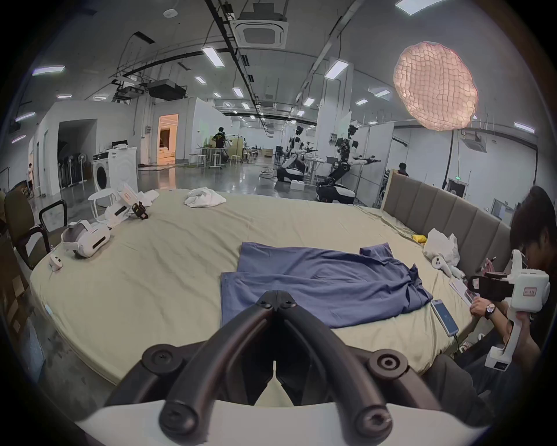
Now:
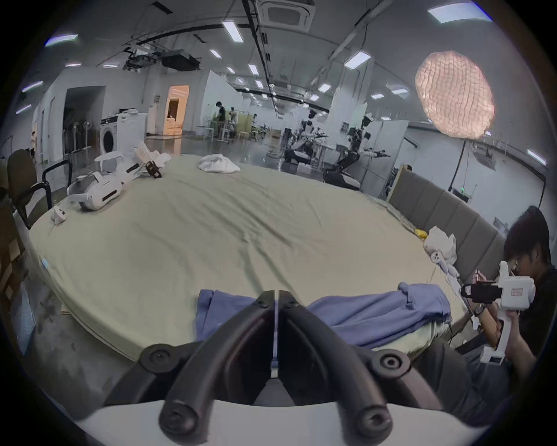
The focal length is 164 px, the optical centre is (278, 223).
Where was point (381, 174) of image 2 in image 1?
[374, 180]
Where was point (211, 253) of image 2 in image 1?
[190, 300]
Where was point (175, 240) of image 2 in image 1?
[157, 288]
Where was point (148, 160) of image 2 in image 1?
[134, 202]
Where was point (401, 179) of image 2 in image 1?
[393, 185]
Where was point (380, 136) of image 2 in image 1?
[368, 142]
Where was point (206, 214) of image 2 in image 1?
[187, 257]
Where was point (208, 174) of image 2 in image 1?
[193, 209]
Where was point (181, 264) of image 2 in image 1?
[162, 313]
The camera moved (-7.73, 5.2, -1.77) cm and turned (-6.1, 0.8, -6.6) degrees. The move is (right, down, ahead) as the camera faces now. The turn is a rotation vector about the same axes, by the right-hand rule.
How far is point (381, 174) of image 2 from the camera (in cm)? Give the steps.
In image 1: (374, 180)
Lens distortion: too large to triangulate
Estimated depth ≈ 274.1 cm
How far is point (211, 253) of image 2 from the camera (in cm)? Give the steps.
In image 1: (190, 300)
Lens distortion: too large to triangulate
Estimated depth ≈ 36.3 cm
